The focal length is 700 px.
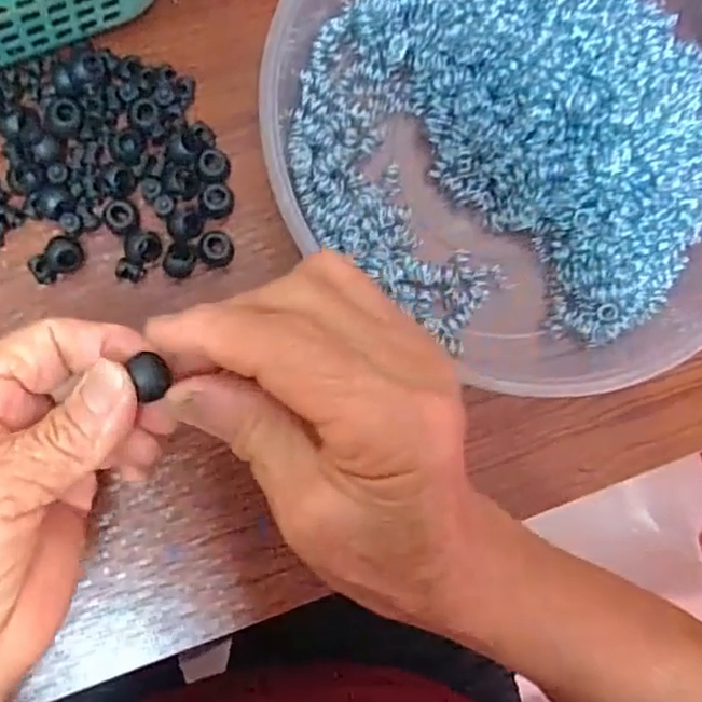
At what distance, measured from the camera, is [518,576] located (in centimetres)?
22.4

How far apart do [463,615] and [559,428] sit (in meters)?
0.138

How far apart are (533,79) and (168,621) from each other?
0.277 m

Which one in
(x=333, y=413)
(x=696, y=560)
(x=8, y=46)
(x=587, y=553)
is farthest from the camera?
(x=587, y=553)

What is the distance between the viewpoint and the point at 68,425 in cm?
19.7

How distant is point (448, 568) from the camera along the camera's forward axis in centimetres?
20.0

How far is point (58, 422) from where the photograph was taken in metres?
0.197

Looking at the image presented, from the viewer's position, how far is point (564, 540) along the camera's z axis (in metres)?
1.083

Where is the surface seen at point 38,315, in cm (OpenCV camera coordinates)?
(-13.7, -1.6, 29.1)

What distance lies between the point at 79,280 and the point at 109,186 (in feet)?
0.144

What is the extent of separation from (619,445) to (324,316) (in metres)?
0.199

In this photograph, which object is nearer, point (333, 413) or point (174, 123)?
point (333, 413)

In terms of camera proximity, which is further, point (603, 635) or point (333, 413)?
point (603, 635)

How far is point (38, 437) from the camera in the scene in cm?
19.2

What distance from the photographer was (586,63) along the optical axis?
0.312m

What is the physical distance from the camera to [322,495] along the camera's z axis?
18.7cm

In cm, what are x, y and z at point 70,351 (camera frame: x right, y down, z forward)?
(-8.9, 0.0, 21.3)

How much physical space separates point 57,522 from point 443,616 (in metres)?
0.126

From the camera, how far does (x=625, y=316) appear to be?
1.083ft

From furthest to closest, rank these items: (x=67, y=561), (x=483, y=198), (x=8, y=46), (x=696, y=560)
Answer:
(x=696, y=560), (x=483, y=198), (x=8, y=46), (x=67, y=561)

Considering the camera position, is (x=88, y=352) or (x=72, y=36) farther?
(x=72, y=36)

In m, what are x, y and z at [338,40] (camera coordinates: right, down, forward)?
(-0.007, -0.141, 0.327)

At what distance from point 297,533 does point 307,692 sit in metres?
0.221
